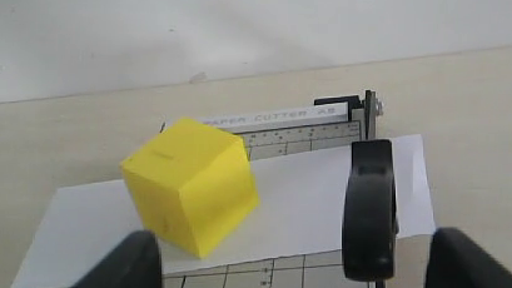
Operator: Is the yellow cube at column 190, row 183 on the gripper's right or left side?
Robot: My answer: left.
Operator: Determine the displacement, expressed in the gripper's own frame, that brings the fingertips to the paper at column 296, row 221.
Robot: Move the gripper 3 mm right, 149 mm down and 267 mm forward.
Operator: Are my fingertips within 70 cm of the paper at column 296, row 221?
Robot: yes
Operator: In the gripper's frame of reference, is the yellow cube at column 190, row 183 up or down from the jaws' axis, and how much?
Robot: Go 106 mm down.
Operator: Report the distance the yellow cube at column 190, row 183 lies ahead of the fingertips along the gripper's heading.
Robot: Roughly 241 mm ahead of the tips.
